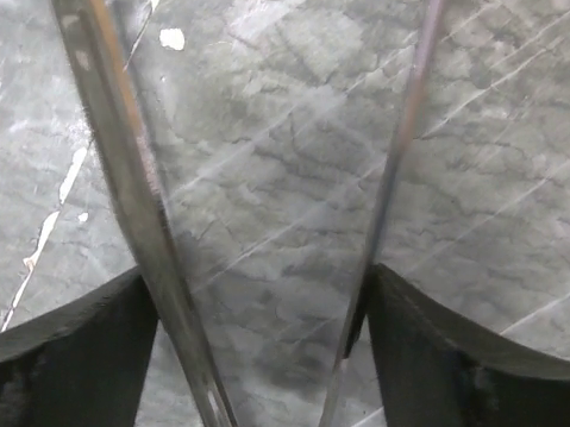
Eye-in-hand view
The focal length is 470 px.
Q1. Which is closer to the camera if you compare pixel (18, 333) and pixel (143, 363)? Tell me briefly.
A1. Should be pixel (18, 333).

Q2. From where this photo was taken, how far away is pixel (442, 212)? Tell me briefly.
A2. Estimated at 146 mm.

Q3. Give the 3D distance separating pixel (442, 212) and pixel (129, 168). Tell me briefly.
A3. 97 mm

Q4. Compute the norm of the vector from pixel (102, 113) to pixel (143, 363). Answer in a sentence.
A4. It's about 73 mm.

